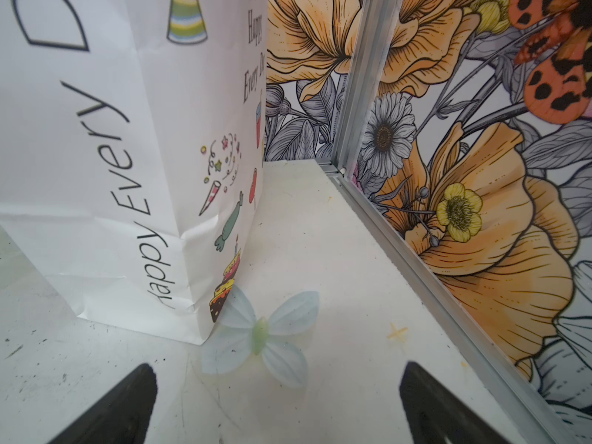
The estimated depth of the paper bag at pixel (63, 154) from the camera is 0.101 metres.
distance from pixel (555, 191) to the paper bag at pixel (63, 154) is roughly 0.348 metres
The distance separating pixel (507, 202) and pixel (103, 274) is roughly 0.360 metres.
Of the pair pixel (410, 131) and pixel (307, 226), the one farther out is pixel (410, 131).
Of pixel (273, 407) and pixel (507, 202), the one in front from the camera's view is pixel (273, 407).
